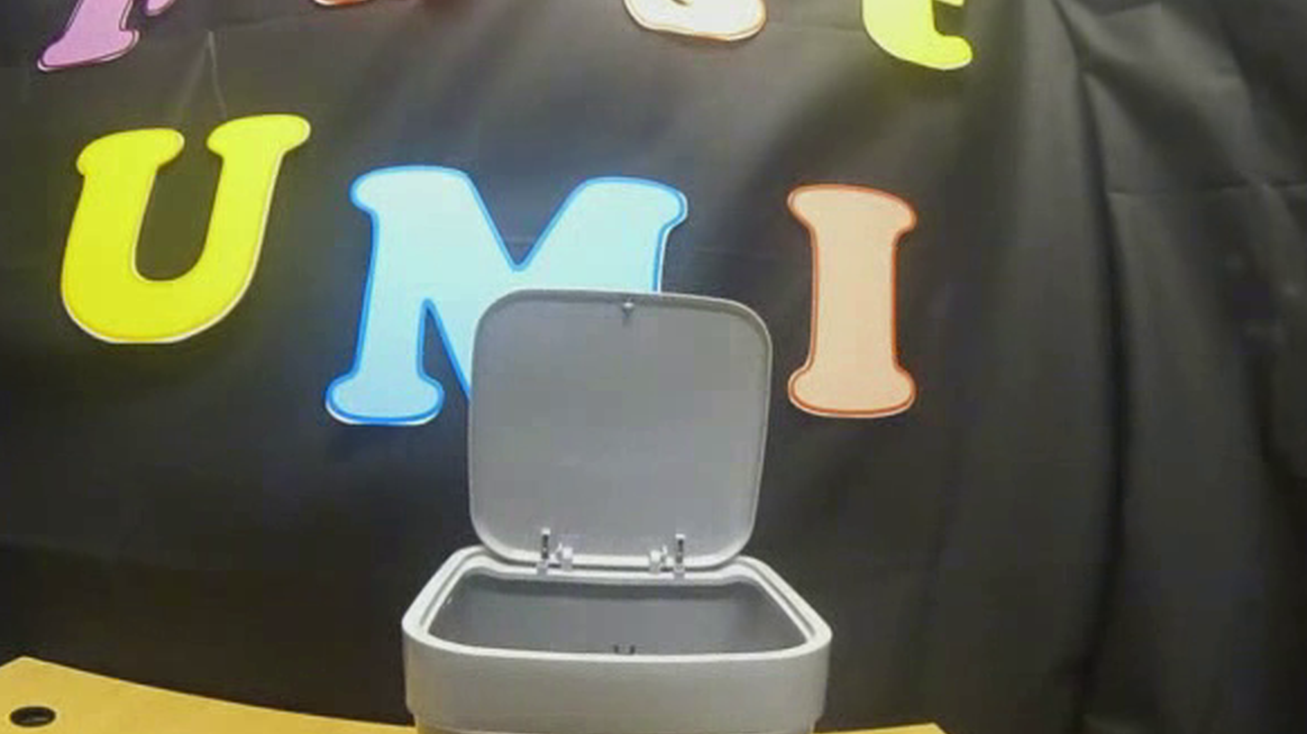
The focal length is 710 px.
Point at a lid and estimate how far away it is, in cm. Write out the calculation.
Position in the image: (616, 423)
Edge pixels: (467, 423), (766, 437)
Span in pixels = √((766 - 467)² + (437 - 423)²) = 299 px
Actual span ≈ 19.4 cm
Depth = focal length × actual span / span in pixels = 710 × 19.4 / 299 = 46.1 cm
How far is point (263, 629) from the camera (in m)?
0.622
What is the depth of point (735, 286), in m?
0.743
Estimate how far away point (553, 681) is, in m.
0.267
